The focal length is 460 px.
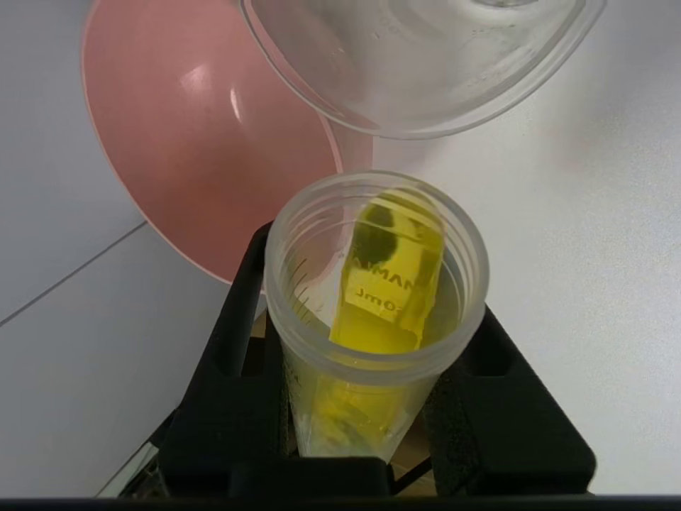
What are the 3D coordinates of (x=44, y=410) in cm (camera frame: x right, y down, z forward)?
(-27.0, 14.1, 39.6)

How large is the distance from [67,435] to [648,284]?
0.504 metres

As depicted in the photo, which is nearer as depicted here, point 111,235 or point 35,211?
point 35,211

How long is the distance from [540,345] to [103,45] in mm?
276

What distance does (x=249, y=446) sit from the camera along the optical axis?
0.066m

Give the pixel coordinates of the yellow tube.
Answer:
(379, 305)

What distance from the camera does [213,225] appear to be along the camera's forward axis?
0.858 feet

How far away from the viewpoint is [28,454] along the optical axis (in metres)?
0.402

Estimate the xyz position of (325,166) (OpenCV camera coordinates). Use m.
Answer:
(-0.009, -0.050, 0.255)

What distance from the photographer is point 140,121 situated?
0.786 ft

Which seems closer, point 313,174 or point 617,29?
point 617,29

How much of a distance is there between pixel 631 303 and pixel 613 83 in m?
0.106

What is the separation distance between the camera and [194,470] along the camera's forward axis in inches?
2.49

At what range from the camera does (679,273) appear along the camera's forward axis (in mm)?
208

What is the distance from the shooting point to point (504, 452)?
0.223 ft

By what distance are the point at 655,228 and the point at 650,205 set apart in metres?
0.012

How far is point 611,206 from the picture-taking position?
0.204 metres

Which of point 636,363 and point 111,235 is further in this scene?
point 111,235
